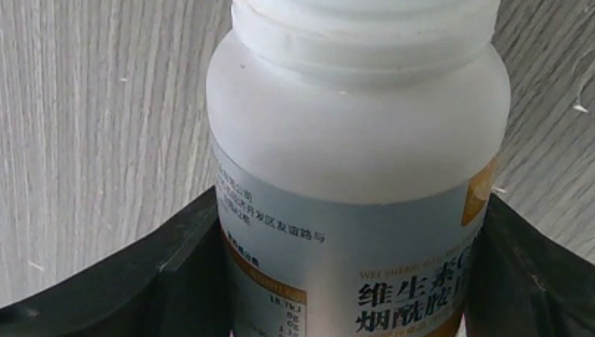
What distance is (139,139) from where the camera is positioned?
0.236 meters

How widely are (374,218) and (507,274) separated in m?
0.021

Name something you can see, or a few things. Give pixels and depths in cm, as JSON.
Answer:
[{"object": "white pill bottle", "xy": [358, 99], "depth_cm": 8.5}]

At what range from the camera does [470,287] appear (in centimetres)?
11.3

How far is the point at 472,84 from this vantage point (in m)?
0.088

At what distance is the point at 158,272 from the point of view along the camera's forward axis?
0.297 feet

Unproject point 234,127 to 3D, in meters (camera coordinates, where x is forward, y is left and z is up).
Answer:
(0.093, 0.009, 0.006)

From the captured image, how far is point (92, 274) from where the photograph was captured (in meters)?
0.092

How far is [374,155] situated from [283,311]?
0.116 feet

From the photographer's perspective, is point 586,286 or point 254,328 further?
point 254,328

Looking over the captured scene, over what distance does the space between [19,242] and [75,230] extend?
60 mm

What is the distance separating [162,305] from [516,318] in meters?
0.046

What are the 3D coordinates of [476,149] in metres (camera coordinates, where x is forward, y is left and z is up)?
(0.091, -0.026, 0.003)

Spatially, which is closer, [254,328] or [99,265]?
[99,265]

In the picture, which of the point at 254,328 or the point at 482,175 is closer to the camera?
the point at 482,175

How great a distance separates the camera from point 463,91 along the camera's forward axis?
3.44 inches

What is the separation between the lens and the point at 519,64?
0.141 metres

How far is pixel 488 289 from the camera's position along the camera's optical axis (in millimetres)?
101
